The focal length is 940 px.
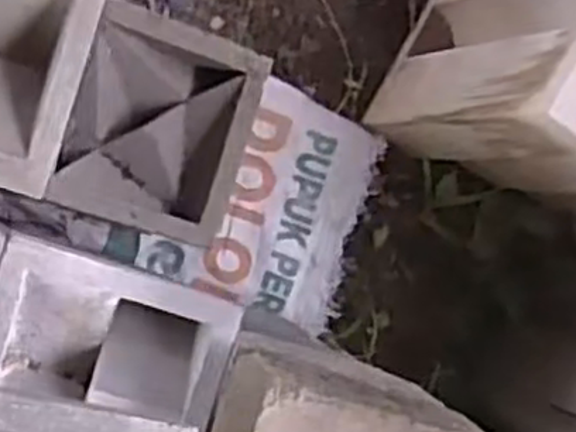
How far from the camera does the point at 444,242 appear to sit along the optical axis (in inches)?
49.77

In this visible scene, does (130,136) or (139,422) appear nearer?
(139,422)

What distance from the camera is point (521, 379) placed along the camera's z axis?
4.247ft

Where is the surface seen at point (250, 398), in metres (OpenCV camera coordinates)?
(-0.027, 0.133, 0.677)

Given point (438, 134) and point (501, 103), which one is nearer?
point (501, 103)

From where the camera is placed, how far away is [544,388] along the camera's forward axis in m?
1.262

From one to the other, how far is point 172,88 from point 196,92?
2.5 centimetres

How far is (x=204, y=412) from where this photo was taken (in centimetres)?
74.5

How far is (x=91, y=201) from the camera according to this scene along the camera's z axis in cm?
90.2

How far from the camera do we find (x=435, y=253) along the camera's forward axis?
1268 millimetres

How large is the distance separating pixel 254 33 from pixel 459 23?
10.01 inches

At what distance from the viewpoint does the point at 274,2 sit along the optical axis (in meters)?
1.222

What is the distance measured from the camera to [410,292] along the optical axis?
1.278 m

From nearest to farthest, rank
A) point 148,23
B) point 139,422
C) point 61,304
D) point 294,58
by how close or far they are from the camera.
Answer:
point 139,422, point 61,304, point 148,23, point 294,58

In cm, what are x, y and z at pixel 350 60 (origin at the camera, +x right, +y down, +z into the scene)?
(7.7, -19.8, 126.0)

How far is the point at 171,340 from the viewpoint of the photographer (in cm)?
77.1

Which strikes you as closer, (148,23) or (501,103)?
(148,23)

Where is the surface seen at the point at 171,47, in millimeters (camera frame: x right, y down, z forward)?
(-116, -165, 936)

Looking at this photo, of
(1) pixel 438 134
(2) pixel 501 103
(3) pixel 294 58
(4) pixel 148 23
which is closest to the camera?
(4) pixel 148 23

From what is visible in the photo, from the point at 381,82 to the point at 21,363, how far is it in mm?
675

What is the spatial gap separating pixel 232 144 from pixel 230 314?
23.6cm

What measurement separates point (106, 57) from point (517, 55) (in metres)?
0.431

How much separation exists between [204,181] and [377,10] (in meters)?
0.428
